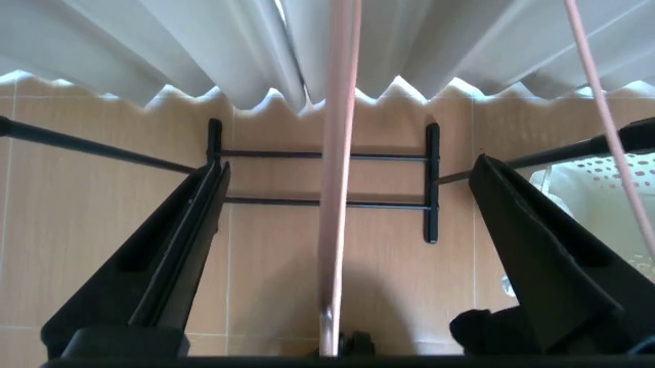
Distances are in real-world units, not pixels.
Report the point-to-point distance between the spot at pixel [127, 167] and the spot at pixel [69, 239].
0.321 m
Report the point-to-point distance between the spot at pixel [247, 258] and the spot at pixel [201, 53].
0.688 m
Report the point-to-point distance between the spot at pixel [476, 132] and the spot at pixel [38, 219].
1.573 m
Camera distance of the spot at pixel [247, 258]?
1.159 m
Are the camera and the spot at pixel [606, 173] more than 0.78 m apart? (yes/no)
yes
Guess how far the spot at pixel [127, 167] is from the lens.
1.202 m
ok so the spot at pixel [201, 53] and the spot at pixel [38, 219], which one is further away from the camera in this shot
the spot at pixel [38, 219]
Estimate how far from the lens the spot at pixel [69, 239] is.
1.173 m
